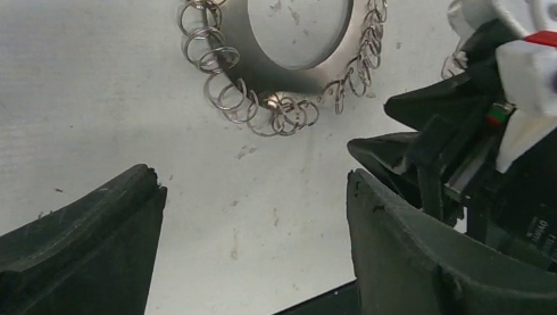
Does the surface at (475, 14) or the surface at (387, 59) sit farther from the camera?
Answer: surface at (387, 59)
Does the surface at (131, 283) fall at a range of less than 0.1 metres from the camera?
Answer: No
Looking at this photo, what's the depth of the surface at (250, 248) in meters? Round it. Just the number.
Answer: 0.33
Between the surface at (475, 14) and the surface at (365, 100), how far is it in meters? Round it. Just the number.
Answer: 0.21
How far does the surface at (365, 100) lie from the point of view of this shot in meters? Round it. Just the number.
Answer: 0.36
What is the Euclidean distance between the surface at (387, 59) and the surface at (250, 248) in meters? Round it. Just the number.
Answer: 0.17
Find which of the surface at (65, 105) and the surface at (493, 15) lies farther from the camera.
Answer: surface at (65, 105)
